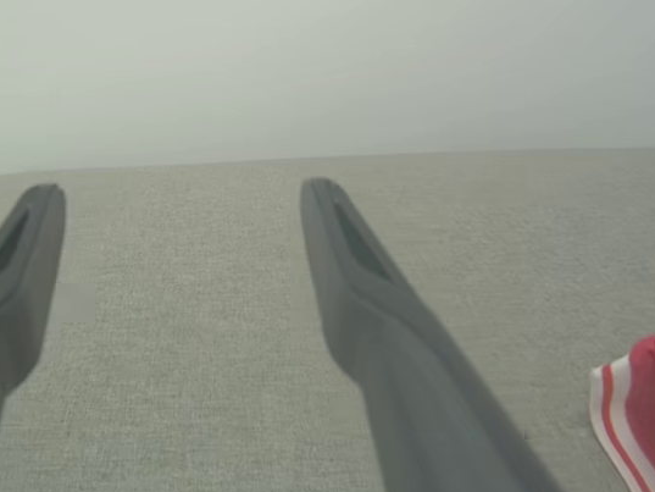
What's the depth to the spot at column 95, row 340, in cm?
32.3 cm

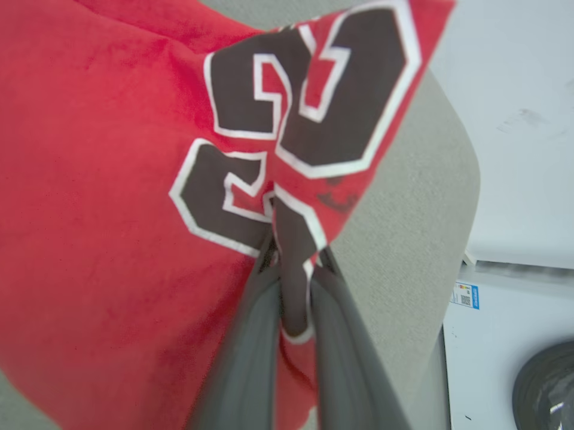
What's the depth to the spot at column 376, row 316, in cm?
24.4 cm

